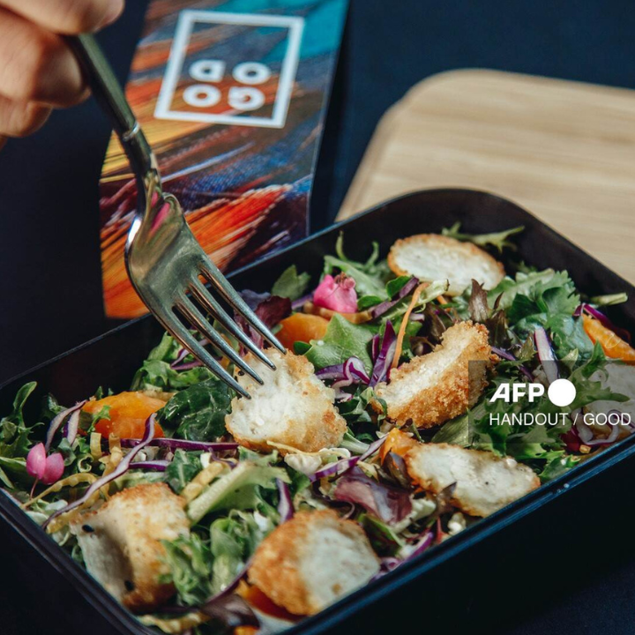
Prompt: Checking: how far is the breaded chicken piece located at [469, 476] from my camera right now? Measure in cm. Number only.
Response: 40.2

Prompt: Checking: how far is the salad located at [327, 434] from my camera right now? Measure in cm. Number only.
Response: 41.8

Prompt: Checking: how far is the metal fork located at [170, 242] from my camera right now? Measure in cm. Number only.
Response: 40.8

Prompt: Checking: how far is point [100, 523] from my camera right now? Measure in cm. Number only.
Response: 39.0

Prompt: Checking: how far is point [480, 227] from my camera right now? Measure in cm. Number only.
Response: 49.9

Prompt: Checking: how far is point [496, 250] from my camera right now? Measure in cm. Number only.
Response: 49.5

